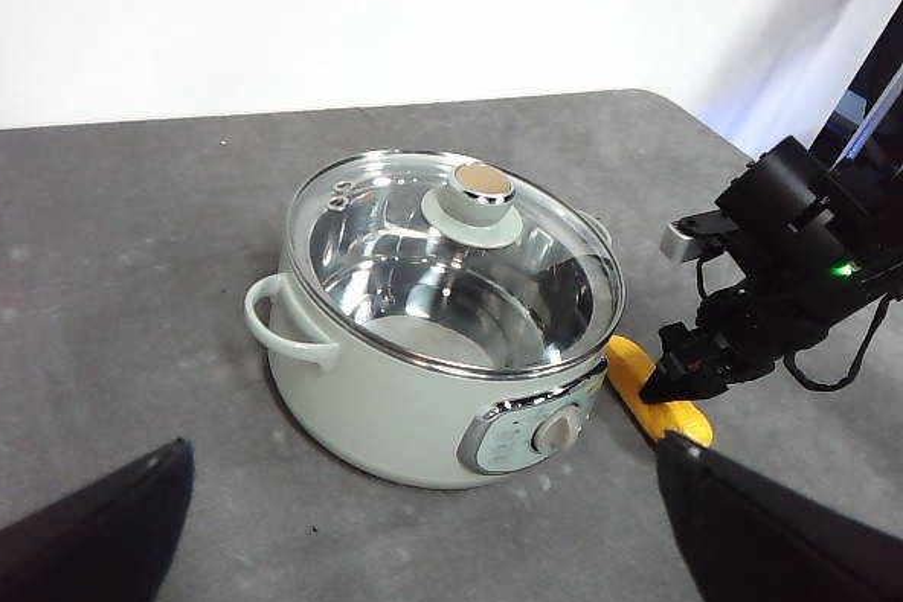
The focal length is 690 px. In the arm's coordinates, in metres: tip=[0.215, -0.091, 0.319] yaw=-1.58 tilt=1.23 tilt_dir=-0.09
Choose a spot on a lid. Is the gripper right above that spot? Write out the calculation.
Lid: pixel (443, 285)
Going straight down, the gripper lands: below the picture
Error right in the picture ≈ 0.064 m
Error up in the picture ≈ 0.371 m
Picture right, in the arm's axes = (cos(yaw), sin(yaw)) = (cos(-1.58), sin(-1.58)) = (-0.009, -1.000)
Picture up, in the arm's axes = (-sin(yaw), cos(yaw)) = (1.000, -0.009)
Move = error right · picture right + error up · picture up = 0.064 · (-0.009, -1.000) + 0.371 · (1.000, -0.009) = (0.370, -0.067) m
Target = tip + move = (0.215, -0.091) + (0.370, -0.067) = (0.585, -0.158) m
Distance to move = √(0.370² + (-0.067)²) = 0.376 m
Lined up (within 0.02 m)? 0.376 ≥ 0.02, so no
